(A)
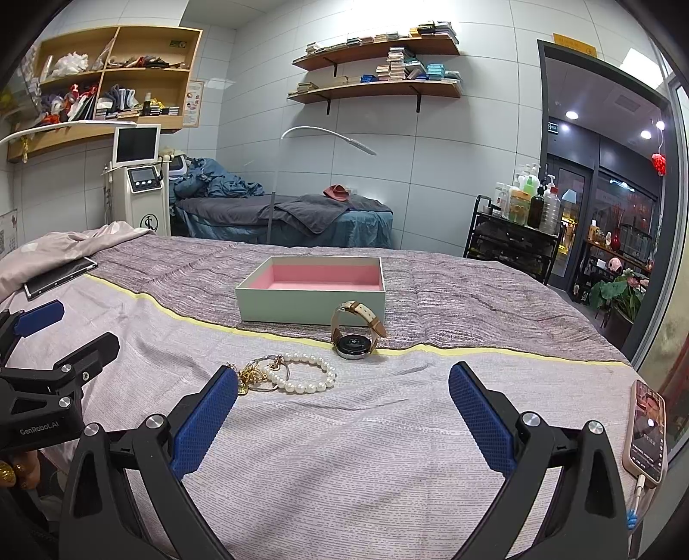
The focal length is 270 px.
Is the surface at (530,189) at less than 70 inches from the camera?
yes
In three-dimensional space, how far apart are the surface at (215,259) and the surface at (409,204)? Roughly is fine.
48 inches
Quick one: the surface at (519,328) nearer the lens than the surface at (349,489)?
no
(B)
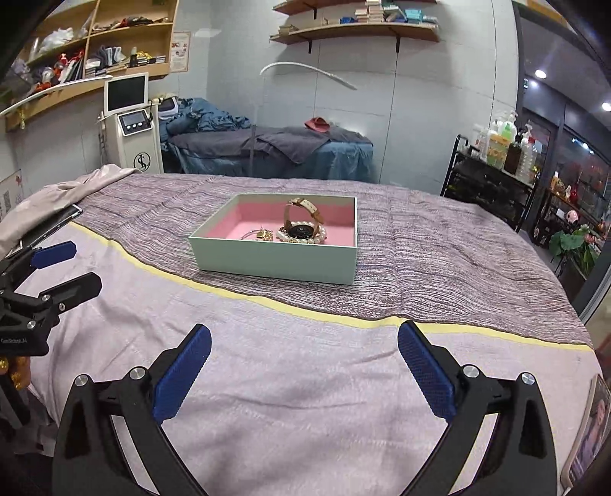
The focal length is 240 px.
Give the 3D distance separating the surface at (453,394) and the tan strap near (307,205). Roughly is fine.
11 inches
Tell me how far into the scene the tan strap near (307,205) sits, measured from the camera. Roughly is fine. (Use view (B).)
12 inches
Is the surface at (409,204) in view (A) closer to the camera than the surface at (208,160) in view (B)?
no
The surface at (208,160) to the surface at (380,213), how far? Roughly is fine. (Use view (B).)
49 inches
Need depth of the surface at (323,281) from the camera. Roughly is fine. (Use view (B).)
10 inches
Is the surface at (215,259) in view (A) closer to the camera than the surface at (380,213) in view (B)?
no
